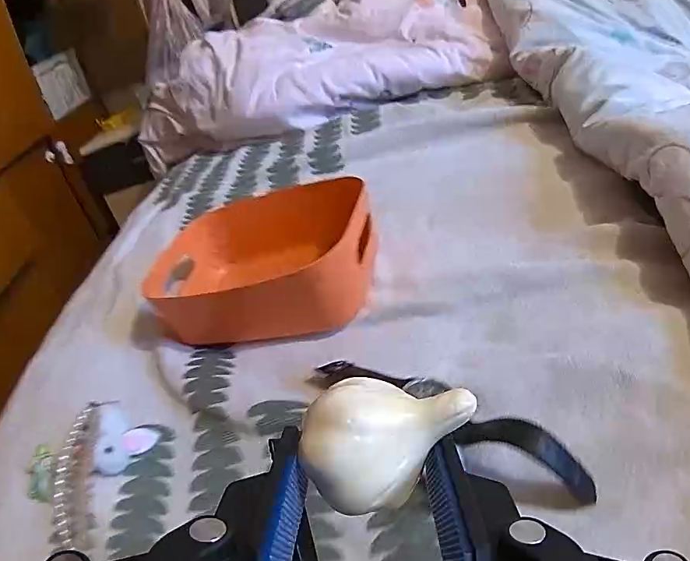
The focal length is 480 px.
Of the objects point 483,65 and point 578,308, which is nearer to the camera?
point 578,308

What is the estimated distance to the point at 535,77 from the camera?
0.637 metres

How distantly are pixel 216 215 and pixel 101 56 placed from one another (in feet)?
4.894

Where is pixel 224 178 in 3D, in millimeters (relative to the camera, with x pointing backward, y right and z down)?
(-714, -184, -157)

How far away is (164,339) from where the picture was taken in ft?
1.379

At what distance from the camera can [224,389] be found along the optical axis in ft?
1.128

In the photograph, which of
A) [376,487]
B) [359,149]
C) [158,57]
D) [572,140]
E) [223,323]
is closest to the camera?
[376,487]

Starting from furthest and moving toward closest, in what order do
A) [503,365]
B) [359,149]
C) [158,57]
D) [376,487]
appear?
[158,57] → [359,149] → [503,365] → [376,487]

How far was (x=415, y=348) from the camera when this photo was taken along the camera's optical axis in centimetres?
33.1

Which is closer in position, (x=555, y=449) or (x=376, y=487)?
(x=376, y=487)

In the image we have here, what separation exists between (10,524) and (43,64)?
5.336ft

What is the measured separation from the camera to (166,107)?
85.5 cm

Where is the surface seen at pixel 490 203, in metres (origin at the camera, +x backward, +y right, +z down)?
(-0.465, 0.144, -0.078)

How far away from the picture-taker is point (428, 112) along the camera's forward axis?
0.689 metres

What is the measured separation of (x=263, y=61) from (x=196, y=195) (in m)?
0.275

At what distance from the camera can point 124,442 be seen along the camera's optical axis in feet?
1.064

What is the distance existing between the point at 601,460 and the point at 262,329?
0.262m

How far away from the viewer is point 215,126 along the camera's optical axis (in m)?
0.796

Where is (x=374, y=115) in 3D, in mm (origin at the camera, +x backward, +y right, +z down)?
(-722, 45, -257)

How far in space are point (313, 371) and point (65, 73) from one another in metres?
1.730

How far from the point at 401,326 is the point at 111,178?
1.429 m

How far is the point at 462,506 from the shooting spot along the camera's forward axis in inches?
3.15

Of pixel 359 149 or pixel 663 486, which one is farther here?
pixel 359 149
